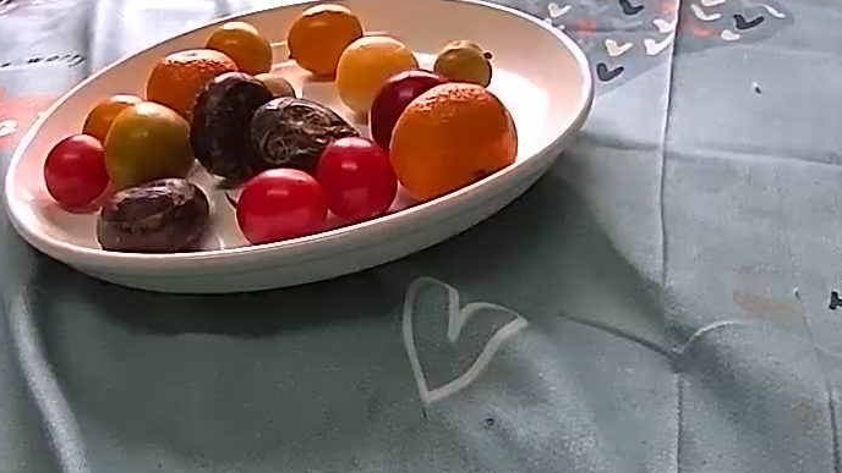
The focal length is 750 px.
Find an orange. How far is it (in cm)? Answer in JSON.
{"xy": [455, 136], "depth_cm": 24.8}
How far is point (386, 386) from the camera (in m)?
0.221
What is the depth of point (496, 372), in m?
0.220
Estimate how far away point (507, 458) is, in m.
0.195
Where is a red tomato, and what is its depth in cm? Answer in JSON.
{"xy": [279, 202], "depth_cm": 24.4}
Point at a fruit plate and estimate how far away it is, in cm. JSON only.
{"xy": [545, 81], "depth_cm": 32.4}
